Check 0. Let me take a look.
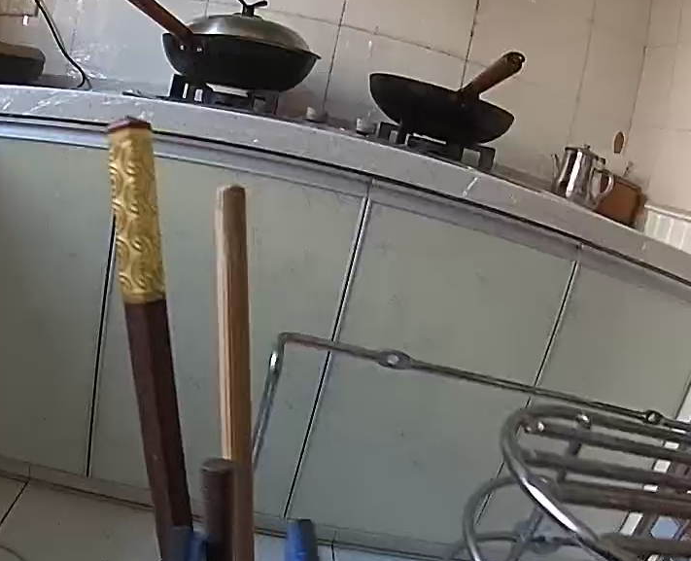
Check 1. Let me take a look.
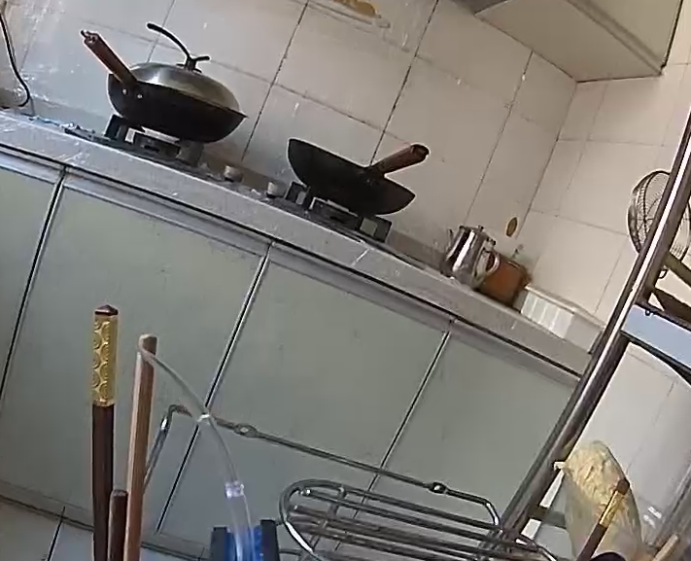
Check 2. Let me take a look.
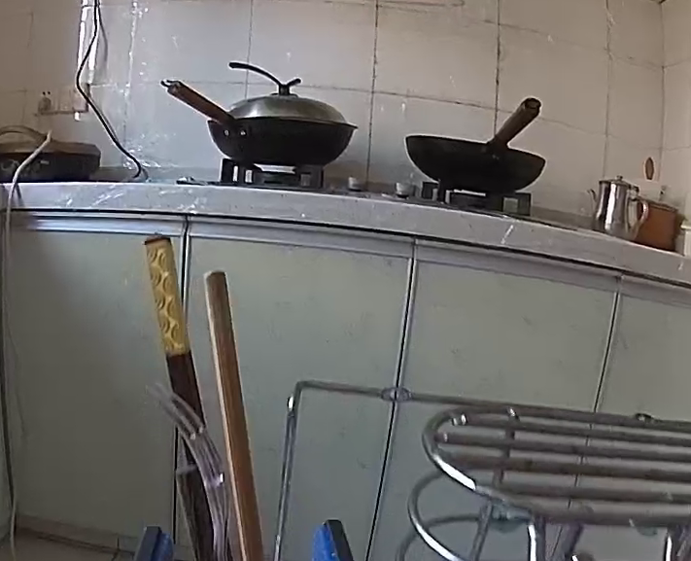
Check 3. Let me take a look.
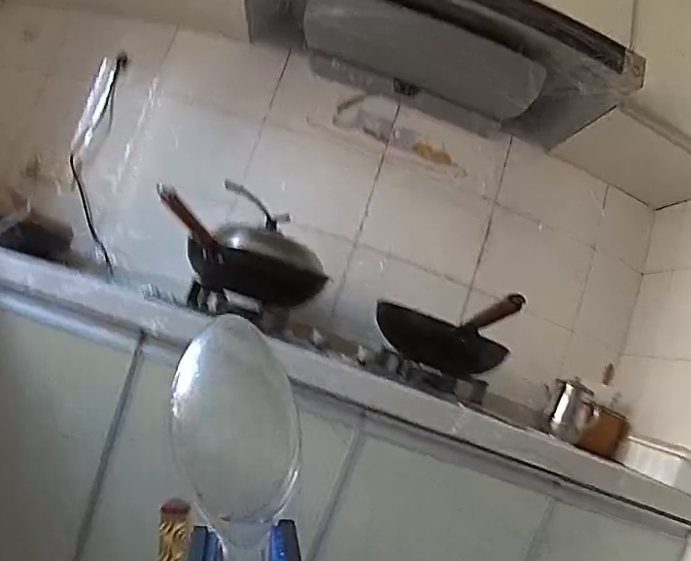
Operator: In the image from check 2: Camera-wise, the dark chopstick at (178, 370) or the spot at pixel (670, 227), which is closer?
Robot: Between the dark chopstick at (178, 370) and the spot at pixel (670, 227), the one that comes first in depth is the dark chopstick at (178, 370).
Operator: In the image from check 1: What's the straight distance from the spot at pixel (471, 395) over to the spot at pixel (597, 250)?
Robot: In the real scene, the spot at pixel (471, 395) and the spot at pixel (597, 250) are separated by 520 millimeters, point to point.
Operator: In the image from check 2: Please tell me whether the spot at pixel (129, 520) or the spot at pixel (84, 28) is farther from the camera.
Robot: Of the pair the spot at pixel (129, 520) and the spot at pixel (84, 28), the one farther out is the spot at pixel (84, 28).
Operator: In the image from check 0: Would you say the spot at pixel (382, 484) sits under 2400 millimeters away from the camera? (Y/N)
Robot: Y
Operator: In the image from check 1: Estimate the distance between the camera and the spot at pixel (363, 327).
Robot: As far as I can tell, the spot at pixel (363, 327) is 1131 millimeters from the camera.
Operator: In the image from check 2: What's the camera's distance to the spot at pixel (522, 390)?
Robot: The camera sees the spot at pixel (522, 390) at a depth of 1040 millimeters.
